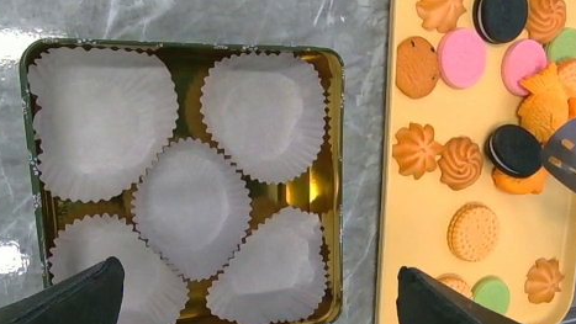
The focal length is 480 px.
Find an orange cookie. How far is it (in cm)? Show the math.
Position in the image: (417, 57)
Opposite edges: (418, 36), (418, 97)
Size in pixels = 97 - 36 = 61 px
Physical size ≈ 4.4 cm
Distance from the camera = focal length * physical size / size in pixels = 480 * 4.4 / 61 = 34.6 cm
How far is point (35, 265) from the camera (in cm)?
28.4
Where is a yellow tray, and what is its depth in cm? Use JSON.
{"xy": [540, 226], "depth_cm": 43.8}
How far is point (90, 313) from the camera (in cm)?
12.5
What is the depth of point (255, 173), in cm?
29.9
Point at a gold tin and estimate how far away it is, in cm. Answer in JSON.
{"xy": [316, 192], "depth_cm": 31.3}
